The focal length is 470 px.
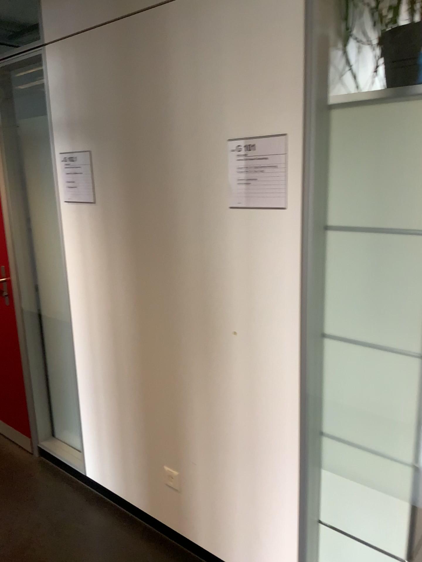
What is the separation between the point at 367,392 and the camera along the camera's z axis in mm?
1449

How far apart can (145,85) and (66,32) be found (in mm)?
523

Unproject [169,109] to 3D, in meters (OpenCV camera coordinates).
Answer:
(-0.14, -0.57, 1.62)

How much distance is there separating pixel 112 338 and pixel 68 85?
1.10 metres

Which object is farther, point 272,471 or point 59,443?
point 59,443

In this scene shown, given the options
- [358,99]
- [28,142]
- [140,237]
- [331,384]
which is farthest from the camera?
[28,142]

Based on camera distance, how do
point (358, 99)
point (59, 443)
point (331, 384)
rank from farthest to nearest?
1. point (59, 443)
2. point (331, 384)
3. point (358, 99)

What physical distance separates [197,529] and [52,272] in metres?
1.43

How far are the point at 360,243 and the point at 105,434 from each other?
1.57 meters

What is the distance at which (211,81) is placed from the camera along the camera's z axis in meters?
1.49

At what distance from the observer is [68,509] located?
7.58 feet

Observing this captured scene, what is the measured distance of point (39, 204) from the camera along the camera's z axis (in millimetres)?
2428

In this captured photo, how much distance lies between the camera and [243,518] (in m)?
1.75

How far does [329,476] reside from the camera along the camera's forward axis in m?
1.60

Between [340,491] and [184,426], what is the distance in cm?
63

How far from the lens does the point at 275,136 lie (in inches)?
53.9

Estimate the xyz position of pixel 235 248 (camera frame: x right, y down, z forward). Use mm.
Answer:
(83, -88, 1548)

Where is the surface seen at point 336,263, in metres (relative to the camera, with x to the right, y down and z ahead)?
(0.38, -0.03, 1.42)

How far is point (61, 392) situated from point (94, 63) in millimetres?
1778

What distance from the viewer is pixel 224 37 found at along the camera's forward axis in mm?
1425

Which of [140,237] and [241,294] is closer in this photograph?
[241,294]

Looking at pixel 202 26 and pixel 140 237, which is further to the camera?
pixel 140 237

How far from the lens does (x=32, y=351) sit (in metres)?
2.66
